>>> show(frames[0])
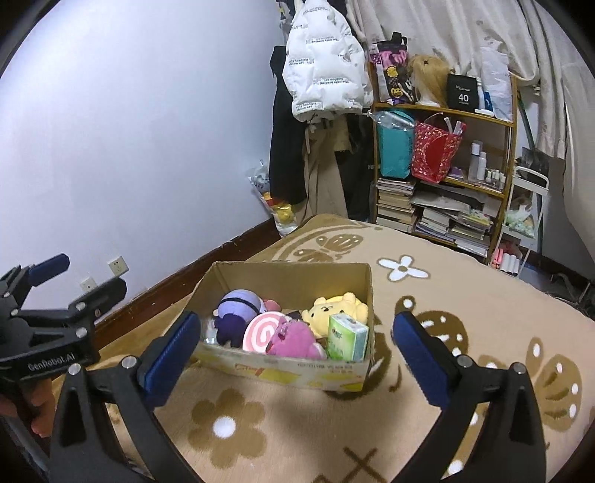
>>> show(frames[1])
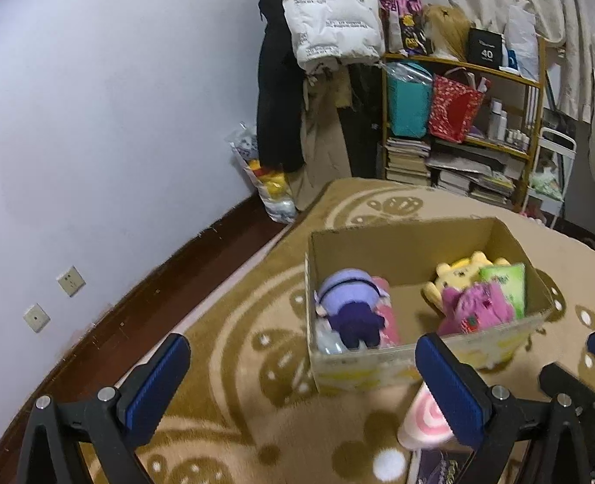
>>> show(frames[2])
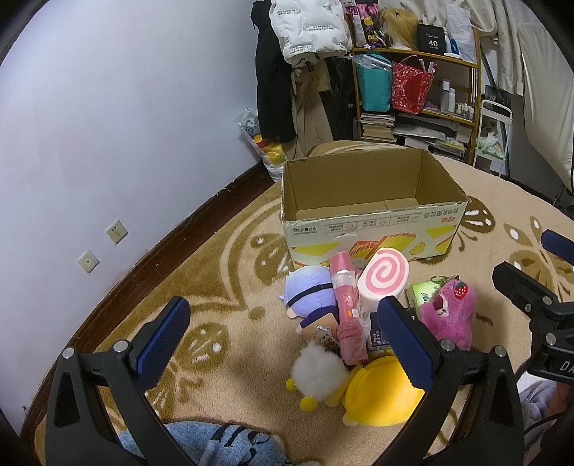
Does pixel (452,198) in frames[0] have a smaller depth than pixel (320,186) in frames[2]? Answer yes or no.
No
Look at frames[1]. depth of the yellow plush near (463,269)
28.2 centimeters
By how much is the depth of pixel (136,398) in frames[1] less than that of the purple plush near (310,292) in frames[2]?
18.8 centimeters
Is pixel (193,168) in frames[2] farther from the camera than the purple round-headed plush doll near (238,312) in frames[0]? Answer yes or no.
Yes
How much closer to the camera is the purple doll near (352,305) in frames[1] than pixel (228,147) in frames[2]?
91.4 centimeters
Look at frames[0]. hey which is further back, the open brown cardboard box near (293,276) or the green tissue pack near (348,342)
The open brown cardboard box
